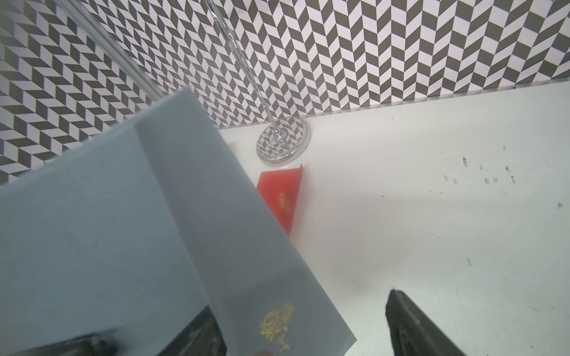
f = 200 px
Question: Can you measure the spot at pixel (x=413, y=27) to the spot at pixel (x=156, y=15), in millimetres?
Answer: 542 millimetres

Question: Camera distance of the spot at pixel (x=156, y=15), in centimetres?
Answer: 45.0 centimetres

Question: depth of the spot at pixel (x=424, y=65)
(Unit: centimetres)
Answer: 38.7 centimetres

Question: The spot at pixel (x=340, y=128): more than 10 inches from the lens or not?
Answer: Yep

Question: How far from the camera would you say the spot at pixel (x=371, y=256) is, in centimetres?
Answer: 29.7 centimetres

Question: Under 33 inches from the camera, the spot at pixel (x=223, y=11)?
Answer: Yep

